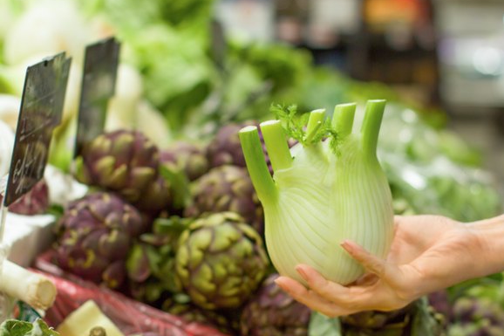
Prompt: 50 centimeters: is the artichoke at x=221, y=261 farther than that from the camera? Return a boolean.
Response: True

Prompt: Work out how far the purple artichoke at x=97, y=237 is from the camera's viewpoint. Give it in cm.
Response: Depth: 130 centimeters.

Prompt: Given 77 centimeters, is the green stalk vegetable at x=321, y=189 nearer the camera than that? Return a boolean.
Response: False

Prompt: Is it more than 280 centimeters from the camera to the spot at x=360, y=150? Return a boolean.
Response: False

